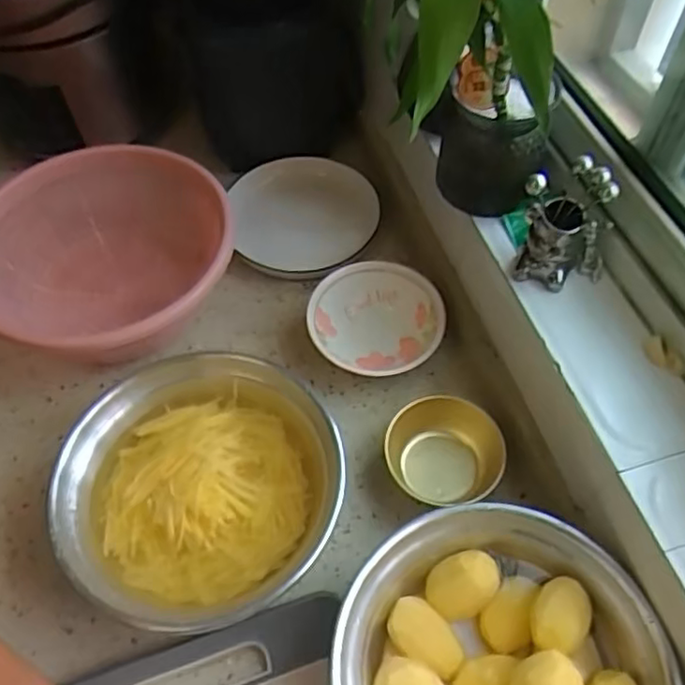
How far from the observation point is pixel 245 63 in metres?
0.859

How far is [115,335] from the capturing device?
638 mm

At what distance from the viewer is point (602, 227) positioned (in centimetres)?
59.0

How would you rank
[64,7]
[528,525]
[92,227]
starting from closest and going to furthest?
1. [528,525]
2. [64,7]
3. [92,227]

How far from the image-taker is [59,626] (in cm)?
59.2

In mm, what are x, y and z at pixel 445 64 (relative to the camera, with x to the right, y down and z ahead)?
(63, -171, 397)

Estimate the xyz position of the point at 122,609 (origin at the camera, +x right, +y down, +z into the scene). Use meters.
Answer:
(-0.175, 0.212, 0.518)

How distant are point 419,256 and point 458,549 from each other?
363mm

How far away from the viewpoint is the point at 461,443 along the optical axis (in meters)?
0.675

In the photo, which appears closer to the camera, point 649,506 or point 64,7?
point 649,506

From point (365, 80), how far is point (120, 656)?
717 mm

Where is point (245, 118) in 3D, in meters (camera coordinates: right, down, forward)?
(-0.144, -0.332, 0.962)

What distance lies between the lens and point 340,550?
629 millimetres

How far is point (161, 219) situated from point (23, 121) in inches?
8.29

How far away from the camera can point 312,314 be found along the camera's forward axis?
72.5cm

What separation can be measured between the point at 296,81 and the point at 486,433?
53.8cm

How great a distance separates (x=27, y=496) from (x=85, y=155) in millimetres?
395

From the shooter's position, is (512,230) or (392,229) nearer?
(512,230)

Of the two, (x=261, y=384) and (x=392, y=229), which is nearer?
(x=261, y=384)

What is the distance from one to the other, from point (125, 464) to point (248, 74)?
547 millimetres

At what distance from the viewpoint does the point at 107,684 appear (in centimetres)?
54.0

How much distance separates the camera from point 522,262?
24.30 inches

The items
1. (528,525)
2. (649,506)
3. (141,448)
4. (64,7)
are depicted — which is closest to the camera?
(649,506)
